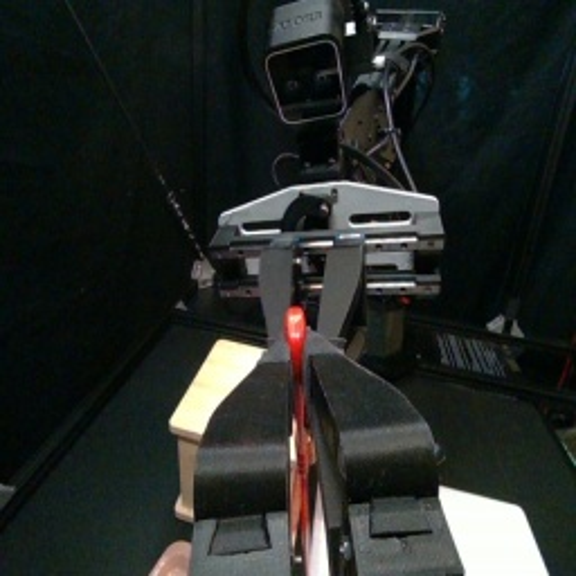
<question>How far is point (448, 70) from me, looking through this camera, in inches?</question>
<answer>27.6 inches</answer>
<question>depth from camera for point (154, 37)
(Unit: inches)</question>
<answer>23.8 inches</answer>
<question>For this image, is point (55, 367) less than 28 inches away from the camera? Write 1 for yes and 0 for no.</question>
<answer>1</answer>
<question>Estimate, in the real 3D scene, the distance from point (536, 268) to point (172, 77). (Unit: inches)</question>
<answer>32.5 inches</answer>
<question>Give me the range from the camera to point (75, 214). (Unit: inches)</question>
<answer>18.6 inches</answer>
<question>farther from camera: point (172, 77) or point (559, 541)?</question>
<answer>Point (172, 77)</answer>
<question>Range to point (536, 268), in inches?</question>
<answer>30.5 inches</answer>
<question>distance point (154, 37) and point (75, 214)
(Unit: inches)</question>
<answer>11.4 inches</answer>
